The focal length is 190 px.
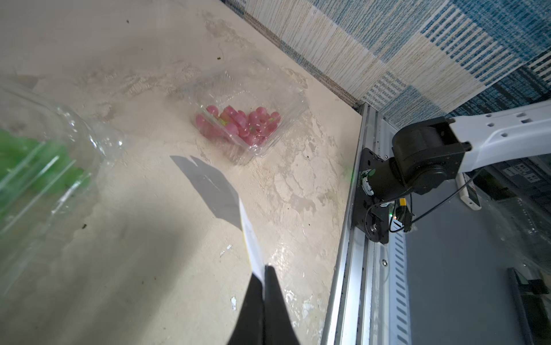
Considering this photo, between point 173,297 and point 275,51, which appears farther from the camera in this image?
point 275,51

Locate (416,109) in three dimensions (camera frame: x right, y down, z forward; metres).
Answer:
(0.427, -0.152, 0.547)

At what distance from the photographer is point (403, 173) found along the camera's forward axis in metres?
0.302

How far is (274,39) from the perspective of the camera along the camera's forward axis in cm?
58.8

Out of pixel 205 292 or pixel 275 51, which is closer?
pixel 205 292

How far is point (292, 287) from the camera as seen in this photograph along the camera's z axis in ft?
0.762

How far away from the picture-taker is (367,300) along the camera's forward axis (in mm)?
268

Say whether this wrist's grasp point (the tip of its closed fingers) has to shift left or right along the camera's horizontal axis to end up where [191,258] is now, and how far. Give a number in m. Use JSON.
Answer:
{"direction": "left", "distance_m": 0.079}

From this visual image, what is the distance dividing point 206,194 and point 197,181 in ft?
0.065

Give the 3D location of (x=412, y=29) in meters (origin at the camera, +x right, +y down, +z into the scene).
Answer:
(0.340, -0.299, 0.446)

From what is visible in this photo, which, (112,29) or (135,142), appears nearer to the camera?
(135,142)

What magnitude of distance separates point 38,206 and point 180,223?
0.374 ft

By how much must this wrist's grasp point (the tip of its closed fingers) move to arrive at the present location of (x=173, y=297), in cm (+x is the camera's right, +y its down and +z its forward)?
(-8.7, 6.4, 8.5)

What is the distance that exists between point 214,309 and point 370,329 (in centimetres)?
20.4

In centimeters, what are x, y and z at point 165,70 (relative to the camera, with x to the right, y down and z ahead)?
(-16.6, -15.0, 31.8)

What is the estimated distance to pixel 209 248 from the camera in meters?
0.214

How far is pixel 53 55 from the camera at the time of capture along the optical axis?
0.814ft

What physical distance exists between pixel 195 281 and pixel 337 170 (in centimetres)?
29.7

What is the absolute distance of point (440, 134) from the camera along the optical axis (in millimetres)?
279

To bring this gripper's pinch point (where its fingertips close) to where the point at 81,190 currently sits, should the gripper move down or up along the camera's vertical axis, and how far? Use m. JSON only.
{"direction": "up", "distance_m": 0.029}

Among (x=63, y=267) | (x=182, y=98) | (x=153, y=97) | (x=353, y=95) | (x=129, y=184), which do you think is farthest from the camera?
(x=353, y=95)

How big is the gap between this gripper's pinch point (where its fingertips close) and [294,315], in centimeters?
16.6

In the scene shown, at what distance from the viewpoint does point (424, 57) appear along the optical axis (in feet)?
1.535

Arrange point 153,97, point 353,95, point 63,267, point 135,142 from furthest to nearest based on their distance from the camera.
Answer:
point 353,95 > point 153,97 > point 135,142 > point 63,267

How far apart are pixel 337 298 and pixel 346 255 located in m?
0.060

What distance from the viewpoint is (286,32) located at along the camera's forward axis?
56.4 cm

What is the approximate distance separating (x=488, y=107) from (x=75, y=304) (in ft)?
2.676
